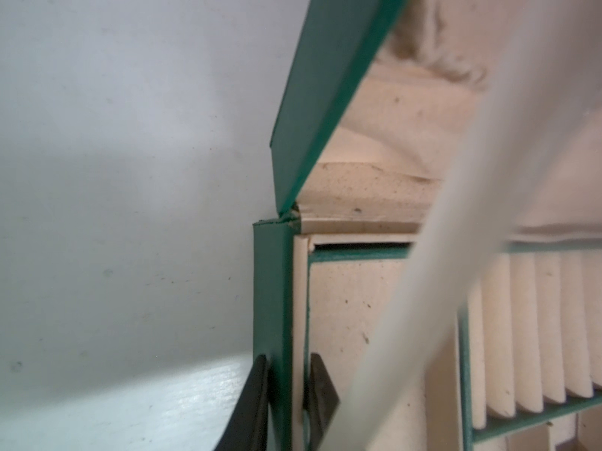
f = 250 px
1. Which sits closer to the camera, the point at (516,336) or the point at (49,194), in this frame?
The point at (49,194)
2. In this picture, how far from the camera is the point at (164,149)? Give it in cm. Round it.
Around 11 centimetres
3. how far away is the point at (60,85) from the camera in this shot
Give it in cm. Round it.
Around 10 centimetres
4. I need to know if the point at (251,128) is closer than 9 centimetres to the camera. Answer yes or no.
No
